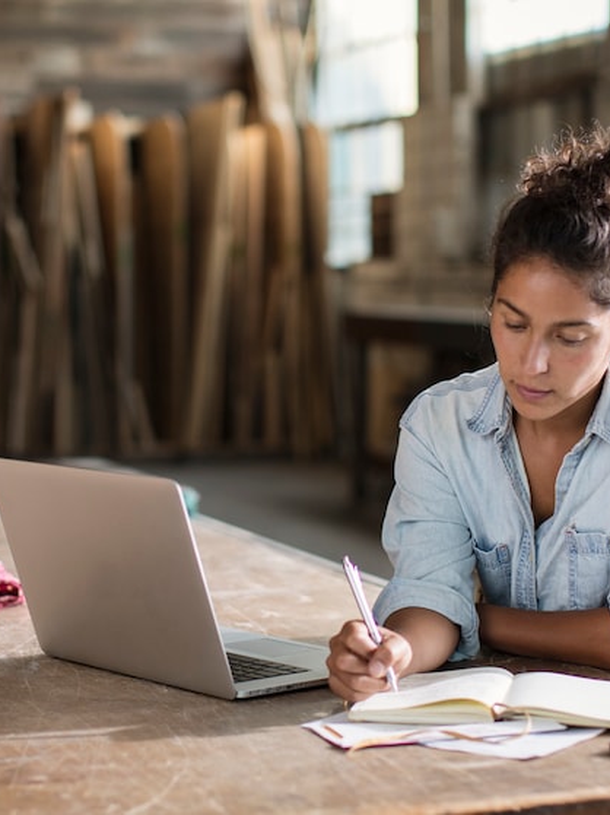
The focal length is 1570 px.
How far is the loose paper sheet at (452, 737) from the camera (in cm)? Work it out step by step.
Opposite edges: (303, 728), (600, 734)
Actual size ≈ 32.2 cm
Size in the image = √((600 - 303)² + (734 - 728)²) = 297 px
Distance from the camera = focal length · actual size / size in the image = 1570 · 32.2 / 297 = 170.2 cm
